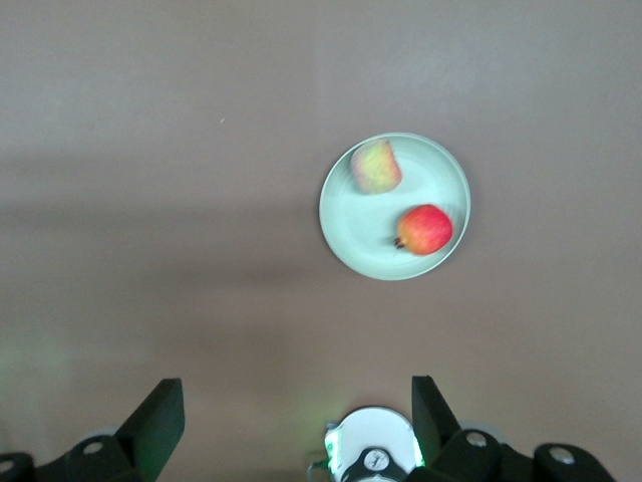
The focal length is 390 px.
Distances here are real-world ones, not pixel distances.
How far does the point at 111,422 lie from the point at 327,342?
0.493 m

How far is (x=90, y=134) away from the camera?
0.629 m

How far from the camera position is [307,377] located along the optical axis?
2.340 feet

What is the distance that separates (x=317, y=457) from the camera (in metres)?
0.763

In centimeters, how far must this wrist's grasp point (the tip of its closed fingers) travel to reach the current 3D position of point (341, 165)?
46.2

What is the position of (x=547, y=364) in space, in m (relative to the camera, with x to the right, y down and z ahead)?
(0.383, 0.208, 0.658)

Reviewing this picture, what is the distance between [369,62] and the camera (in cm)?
55.8

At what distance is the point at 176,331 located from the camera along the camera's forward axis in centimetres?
71.5

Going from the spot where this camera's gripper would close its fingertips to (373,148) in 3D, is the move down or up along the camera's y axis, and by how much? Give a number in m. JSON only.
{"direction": "up", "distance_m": 0.187}

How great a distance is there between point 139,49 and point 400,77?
395 mm

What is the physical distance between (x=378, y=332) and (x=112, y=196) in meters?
0.511

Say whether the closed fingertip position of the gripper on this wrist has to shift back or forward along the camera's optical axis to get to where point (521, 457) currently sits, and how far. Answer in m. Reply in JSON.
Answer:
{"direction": "back", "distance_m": 0.059}

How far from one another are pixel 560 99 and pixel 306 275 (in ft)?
1.511

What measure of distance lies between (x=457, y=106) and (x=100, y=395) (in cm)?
84.5

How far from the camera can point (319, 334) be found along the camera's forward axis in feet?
2.253

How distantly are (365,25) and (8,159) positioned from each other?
2.058 ft

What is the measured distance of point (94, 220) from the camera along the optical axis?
2.199 ft

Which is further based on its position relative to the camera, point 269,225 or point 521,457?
point 269,225

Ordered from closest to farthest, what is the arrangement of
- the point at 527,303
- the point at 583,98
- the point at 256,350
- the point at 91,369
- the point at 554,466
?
the point at 554,466, the point at 583,98, the point at 527,303, the point at 256,350, the point at 91,369

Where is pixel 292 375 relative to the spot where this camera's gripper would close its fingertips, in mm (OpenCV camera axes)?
(-46, 184, 551)

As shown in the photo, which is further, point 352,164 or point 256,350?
point 256,350

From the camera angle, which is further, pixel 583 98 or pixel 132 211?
pixel 132 211

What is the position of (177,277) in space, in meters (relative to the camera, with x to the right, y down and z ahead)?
(-0.259, 0.062, 0.684)

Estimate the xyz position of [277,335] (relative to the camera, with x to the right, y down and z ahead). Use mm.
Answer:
(-82, 167, 695)

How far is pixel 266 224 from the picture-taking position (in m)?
0.641

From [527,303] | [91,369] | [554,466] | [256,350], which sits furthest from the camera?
[91,369]

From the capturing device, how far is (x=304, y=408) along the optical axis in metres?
0.733
